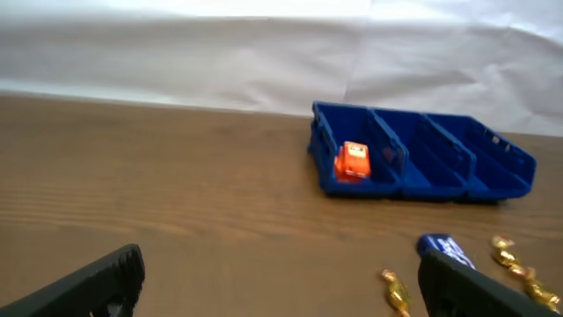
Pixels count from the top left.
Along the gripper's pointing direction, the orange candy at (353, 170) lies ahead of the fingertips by 29cm.
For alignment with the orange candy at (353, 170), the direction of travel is right.
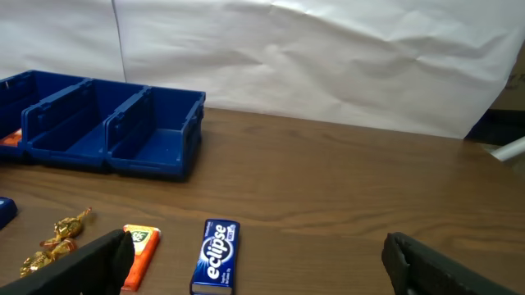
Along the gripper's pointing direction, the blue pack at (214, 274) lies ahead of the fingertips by 9cm.
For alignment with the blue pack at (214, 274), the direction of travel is left.
